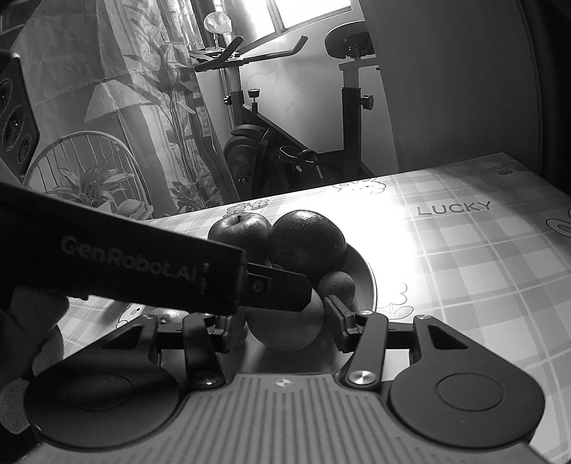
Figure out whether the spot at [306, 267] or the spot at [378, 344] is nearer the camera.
The spot at [378, 344]
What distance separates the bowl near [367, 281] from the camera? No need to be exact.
~16 cm
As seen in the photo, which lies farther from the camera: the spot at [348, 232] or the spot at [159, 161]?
The spot at [159, 161]
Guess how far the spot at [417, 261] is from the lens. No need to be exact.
~20 cm
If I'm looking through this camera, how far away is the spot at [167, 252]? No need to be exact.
~7 cm
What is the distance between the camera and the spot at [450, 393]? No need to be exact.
~4 cm
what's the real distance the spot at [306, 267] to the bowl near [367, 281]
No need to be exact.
~4 cm
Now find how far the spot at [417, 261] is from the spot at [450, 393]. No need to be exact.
~17 cm
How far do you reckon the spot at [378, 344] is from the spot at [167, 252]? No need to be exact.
~7 cm
